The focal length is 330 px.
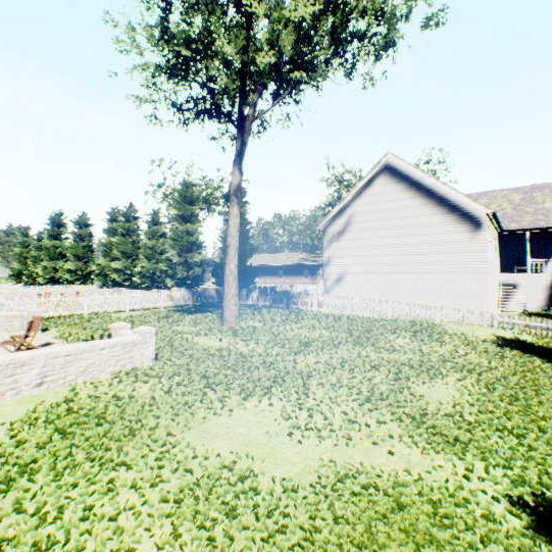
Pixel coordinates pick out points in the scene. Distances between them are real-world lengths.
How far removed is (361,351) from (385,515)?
7.39m

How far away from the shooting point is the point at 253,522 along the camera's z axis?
3.77 m

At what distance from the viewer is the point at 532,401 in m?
7.58

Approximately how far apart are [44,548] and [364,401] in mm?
5597

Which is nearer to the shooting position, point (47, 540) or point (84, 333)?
point (47, 540)

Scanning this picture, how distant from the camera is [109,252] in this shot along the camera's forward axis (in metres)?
46.2

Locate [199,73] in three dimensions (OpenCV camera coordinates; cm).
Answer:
(-310, -822, 1293)

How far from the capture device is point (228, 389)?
7437mm

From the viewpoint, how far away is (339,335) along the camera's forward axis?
13.9 metres

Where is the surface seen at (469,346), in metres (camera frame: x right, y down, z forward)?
(7.32, 2.63, 12.31)

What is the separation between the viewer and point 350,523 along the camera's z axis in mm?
3844

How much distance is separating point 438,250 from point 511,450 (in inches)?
609

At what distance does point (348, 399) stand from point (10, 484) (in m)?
5.62

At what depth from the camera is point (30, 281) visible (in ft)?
193

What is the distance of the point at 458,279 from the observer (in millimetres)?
18559

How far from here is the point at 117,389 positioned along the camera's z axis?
7.45 metres

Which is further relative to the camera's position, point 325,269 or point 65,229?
point 65,229

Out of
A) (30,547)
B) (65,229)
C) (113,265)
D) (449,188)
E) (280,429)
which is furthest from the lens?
(65,229)

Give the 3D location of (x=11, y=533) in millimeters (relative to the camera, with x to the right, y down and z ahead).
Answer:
(-2693, 2615, 3520)

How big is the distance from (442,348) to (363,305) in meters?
8.65

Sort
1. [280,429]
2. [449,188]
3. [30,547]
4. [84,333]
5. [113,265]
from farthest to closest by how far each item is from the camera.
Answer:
1. [113,265]
2. [449,188]
3. [84,333]
4. [280,429]
5. [30,547]

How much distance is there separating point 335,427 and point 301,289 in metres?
34.4

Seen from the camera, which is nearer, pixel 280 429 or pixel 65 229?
pixel 280 429
